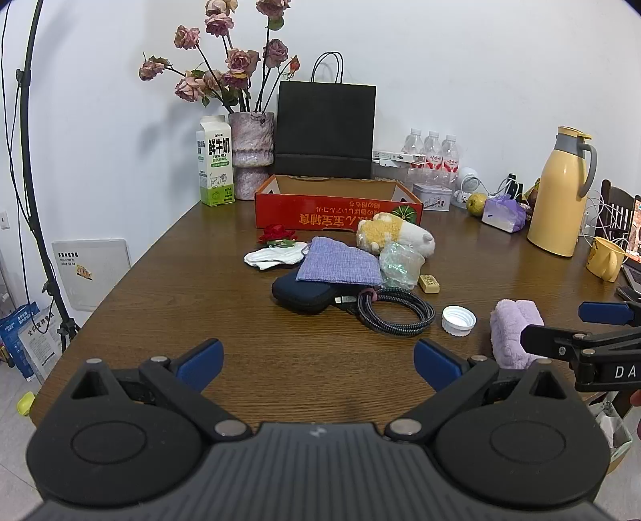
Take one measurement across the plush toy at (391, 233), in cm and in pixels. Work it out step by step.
Physical size ≈ 12.5 cm
Endpoints: (356, 232), (432, 236)
Apparent size = √((432 − 356)² + (236 − 232)²) = 76 px
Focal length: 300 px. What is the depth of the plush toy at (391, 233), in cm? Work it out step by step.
Distance from the camera = focal length × physical size / apparent size = 300 × 12.5 / 76 = 49.3 cm
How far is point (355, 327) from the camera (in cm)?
32.0
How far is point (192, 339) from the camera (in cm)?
28.4
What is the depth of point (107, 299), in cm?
33.0
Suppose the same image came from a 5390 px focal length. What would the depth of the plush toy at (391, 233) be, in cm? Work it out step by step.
Distance from the camera = focal length × physical size / apparent size = 5390 × 12.5 / 76 = 886.5 cm
